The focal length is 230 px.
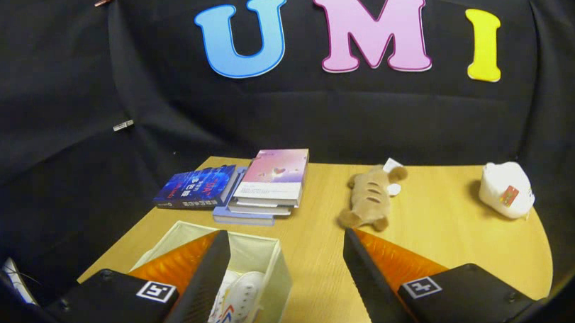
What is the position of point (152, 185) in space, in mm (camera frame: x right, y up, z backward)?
(-683, -155, -1034)

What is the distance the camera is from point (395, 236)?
0.47 metres

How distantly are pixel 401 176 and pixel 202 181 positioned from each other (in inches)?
22.51

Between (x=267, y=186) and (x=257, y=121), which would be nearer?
(x=267, y=186)

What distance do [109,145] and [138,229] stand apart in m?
0.54

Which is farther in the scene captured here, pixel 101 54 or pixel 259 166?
pixel 101 54

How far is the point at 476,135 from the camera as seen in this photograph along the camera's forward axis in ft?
2.10

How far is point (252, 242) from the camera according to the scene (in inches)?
13.07

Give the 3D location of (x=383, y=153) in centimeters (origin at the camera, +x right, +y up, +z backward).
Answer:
(34.0, 2.9, -77.9)

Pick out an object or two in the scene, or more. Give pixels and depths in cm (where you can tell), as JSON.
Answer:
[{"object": "open pale green storage box", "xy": [274, 287], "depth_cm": 28.3}, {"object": "white shoe", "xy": [235, 304]}, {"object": "brown plush toy", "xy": [369, 198], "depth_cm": 51.3}, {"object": "wooden table", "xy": [452, 227], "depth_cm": 44.3}, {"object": "white plush toy", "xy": [505, 189]}, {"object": "dark blue book", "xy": [196, 188], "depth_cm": 64.5}]

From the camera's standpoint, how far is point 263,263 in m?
0.36

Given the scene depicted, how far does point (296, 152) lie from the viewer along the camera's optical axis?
0.70m

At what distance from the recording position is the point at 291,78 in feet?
2.37

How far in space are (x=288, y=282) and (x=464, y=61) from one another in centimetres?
85.9

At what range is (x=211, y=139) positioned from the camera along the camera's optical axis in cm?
95.4

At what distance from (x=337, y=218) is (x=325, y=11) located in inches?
27.07

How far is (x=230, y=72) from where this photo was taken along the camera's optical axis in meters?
0.76

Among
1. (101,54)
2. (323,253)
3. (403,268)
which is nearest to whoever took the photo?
(403,268)
